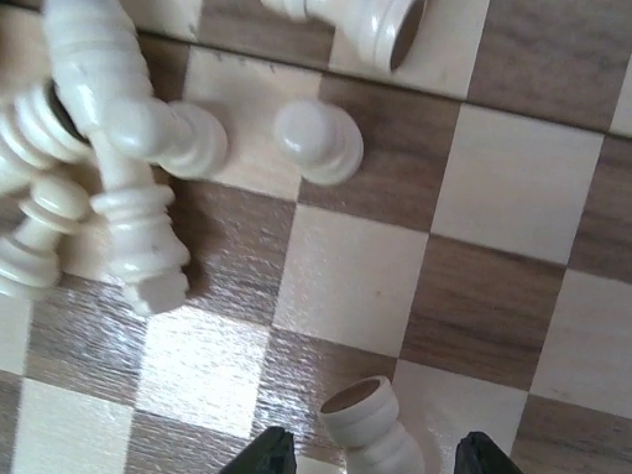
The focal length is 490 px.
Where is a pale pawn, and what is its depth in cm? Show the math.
Pixel: (17, 264)
Opposite edges: (6, 294), (57, 177)
Apparent span = √((57 - 6)² + (294 - 177)²) = 128 px
Real span ≈ 2.8 cm
Depth = focal length × real span / apparent span = 490 × 2.8 / 128 = 10.7 cm
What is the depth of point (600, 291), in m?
0.105
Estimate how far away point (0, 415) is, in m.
0.126
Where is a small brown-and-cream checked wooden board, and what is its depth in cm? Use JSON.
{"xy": [515, 260], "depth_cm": 10.6}
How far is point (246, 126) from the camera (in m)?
0.108
